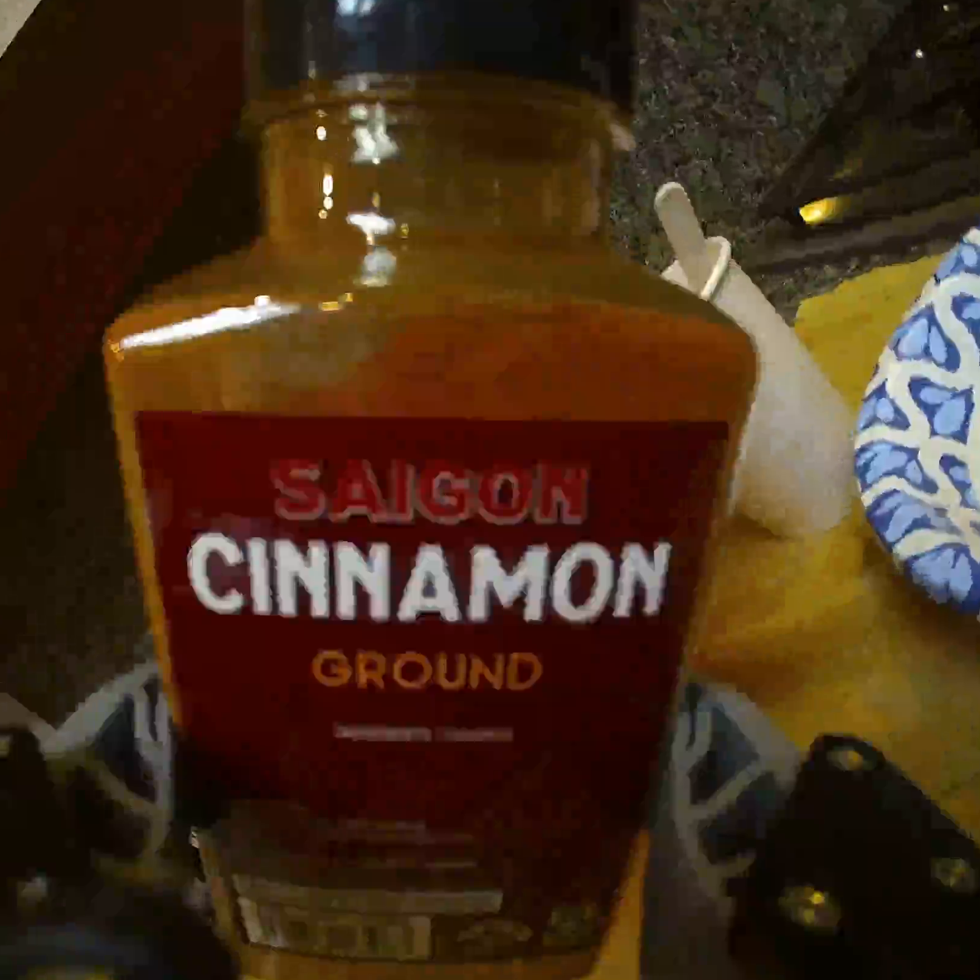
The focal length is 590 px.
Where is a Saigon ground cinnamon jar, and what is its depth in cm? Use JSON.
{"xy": [428, 440], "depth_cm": 6.3}
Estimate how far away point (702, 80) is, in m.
0.503
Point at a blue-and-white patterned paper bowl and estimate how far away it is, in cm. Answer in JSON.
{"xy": [951, 511], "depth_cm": 14.0}
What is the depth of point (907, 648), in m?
0.150
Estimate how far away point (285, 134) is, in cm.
6.9
